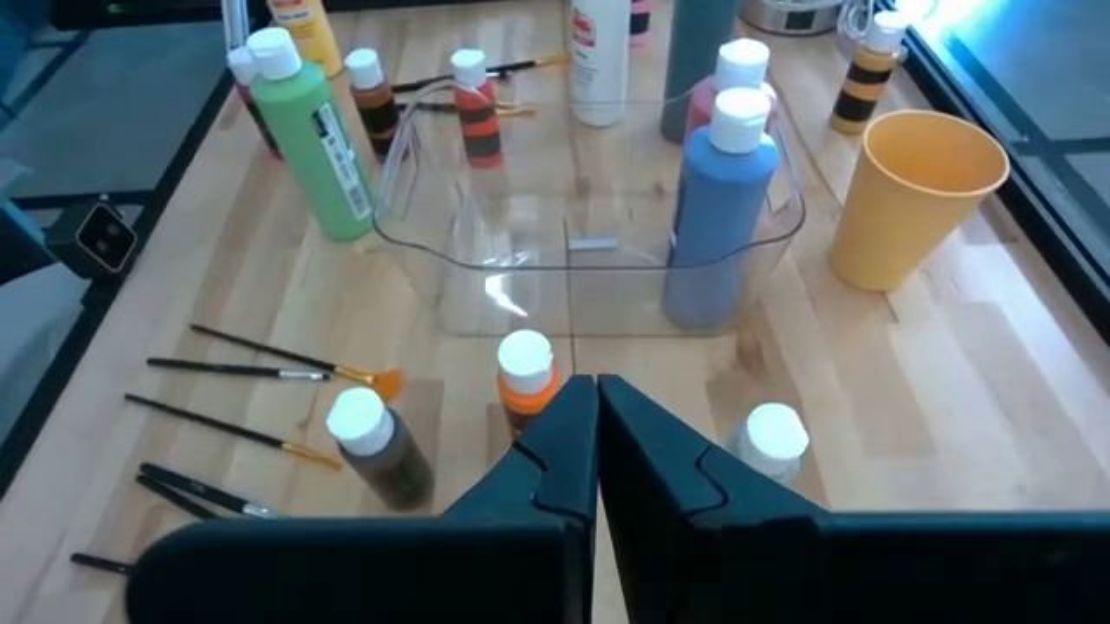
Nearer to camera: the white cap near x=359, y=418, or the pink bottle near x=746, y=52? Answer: the white cap
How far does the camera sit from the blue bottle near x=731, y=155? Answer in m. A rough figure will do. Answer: approximately 0.29 metres
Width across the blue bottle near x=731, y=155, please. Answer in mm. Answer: approximately 45 millimetres
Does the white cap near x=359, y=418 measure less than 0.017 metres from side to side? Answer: nope
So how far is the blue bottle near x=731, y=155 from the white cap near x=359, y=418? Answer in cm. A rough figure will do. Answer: approximately 23 centimetres
